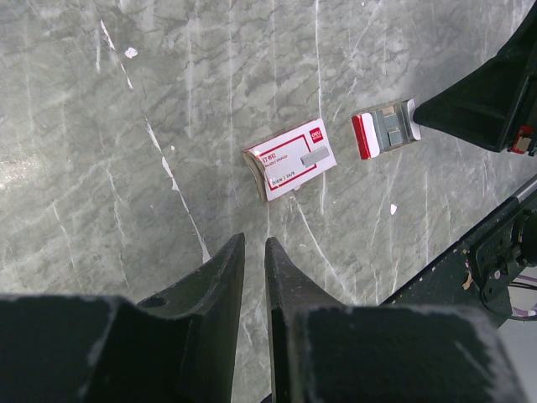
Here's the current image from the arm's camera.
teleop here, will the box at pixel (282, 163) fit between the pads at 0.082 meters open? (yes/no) Yes
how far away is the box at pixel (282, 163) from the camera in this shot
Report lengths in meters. Approximately 0.233 meters
